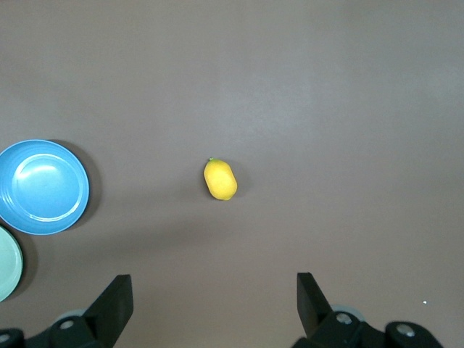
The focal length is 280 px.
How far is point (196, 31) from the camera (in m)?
0.58
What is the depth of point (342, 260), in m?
0.65
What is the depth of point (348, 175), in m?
0.63
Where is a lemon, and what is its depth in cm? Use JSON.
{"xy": [220, 177], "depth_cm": 55.3}
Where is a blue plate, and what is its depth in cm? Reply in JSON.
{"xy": [44, 180], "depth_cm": 58.3}
